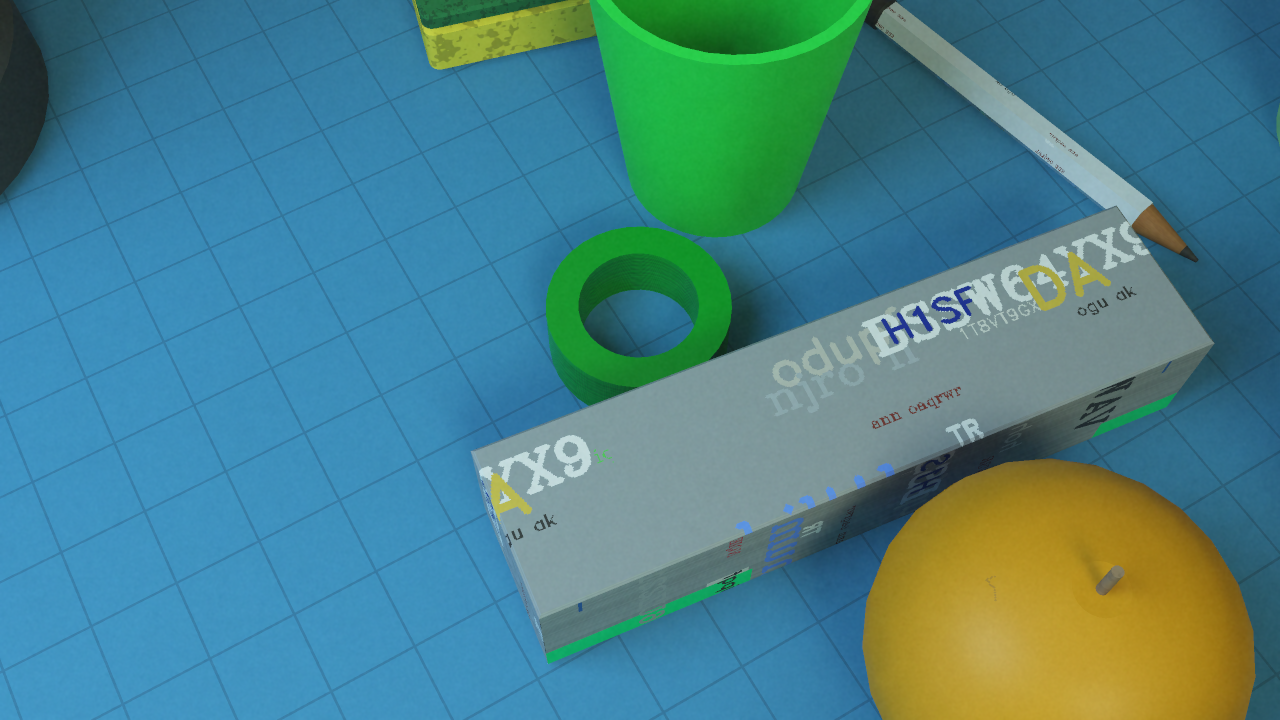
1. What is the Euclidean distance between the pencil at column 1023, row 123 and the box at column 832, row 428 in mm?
approx. 134 mm
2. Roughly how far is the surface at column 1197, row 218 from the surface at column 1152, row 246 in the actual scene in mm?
approx. 18 mm
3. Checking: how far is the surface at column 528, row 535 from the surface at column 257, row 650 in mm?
approx. 80 mm
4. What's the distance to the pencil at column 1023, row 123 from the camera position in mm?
approx. 410 mm
